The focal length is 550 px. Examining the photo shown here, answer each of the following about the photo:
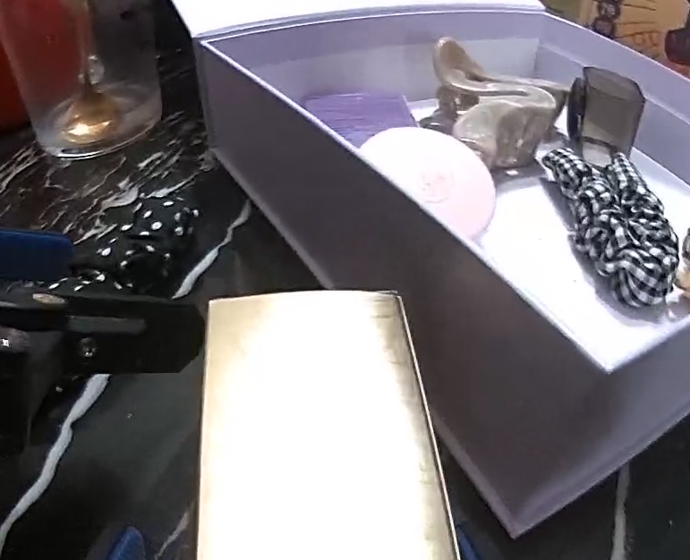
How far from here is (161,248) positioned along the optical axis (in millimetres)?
171

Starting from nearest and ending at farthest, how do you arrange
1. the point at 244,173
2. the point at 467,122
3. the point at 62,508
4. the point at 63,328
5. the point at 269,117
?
1. the point at 63,328
2. the point at 62,508
3. the point at 269,117
4. the point at 467,122
5. the point at 244,173

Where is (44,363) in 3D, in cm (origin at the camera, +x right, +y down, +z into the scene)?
(-5.1, 1.3, 8.3)

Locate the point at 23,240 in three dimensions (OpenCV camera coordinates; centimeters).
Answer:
(-10.8, -1.8, 16.5)

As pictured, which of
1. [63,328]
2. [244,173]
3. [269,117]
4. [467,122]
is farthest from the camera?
[244,173]

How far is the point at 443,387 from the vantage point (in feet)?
0.432

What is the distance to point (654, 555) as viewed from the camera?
11.3 cm

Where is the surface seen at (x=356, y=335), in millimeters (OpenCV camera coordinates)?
(3, 13, 125)

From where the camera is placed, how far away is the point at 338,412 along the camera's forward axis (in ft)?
0.362

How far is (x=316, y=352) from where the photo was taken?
0.397ft

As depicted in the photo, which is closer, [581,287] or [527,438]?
[527,438]

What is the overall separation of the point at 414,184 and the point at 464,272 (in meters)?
0.074

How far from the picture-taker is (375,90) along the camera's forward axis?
287 mm

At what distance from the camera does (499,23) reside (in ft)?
0.981

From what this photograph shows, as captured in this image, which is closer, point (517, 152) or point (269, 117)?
point (269, 117)

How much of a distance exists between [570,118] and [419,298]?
180mm

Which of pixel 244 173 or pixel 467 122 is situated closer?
pixel 467 122

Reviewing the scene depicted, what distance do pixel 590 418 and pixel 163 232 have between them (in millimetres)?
141

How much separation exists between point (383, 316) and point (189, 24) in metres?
0.183

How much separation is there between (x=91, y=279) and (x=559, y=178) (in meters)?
0.184

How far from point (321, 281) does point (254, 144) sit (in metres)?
0.062

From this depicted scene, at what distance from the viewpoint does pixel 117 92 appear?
25.0cm

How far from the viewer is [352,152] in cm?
13.9
